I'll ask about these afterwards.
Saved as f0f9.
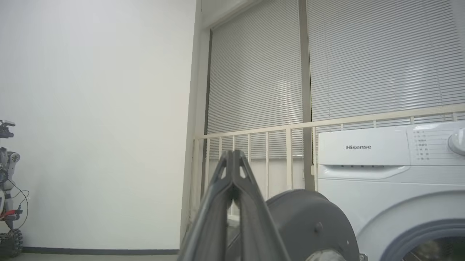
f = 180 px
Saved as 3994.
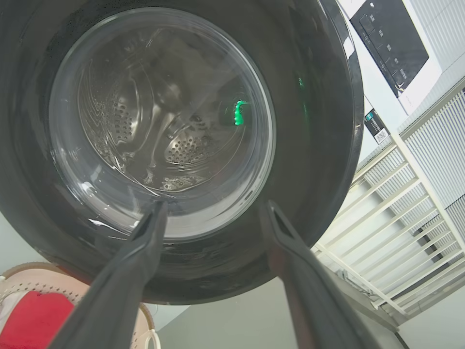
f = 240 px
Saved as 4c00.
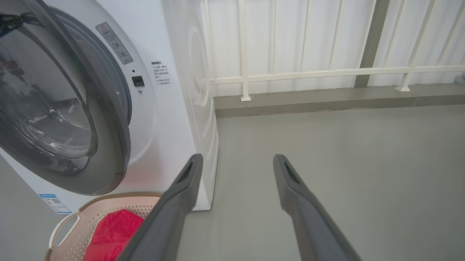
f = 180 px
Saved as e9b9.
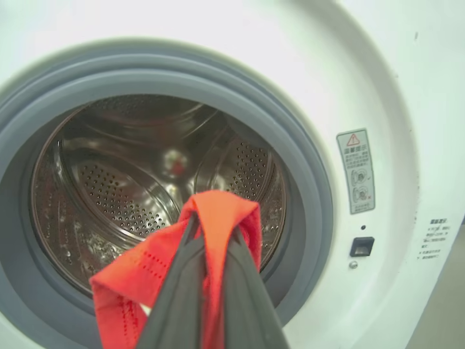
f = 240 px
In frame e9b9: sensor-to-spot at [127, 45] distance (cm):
16
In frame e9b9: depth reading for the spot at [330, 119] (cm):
20
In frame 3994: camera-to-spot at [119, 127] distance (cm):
39
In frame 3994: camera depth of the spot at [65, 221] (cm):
34
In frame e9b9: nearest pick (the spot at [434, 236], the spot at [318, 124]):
spot at [318, 124]
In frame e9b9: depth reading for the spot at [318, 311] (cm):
27
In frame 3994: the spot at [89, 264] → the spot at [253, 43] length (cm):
40
